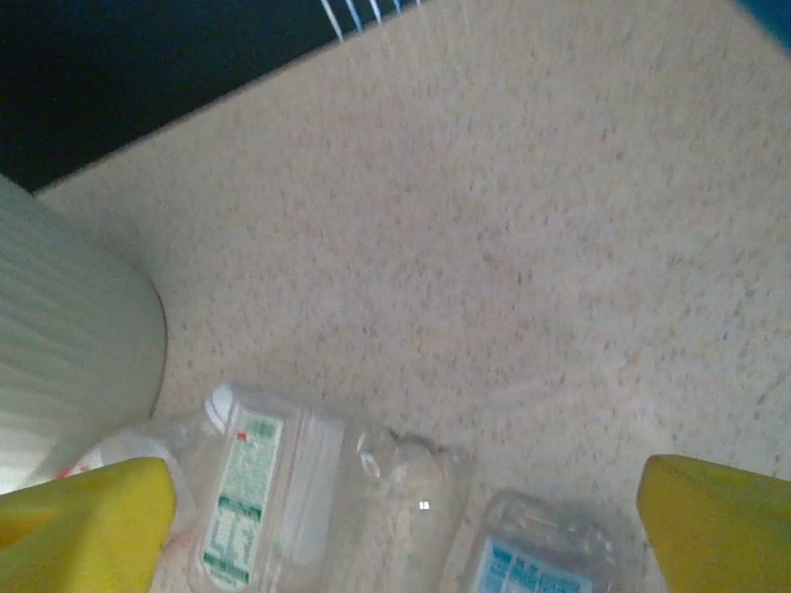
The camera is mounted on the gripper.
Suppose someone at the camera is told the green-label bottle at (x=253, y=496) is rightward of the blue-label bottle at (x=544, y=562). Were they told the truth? no
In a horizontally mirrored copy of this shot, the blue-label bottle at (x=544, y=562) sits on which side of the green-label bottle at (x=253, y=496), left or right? left
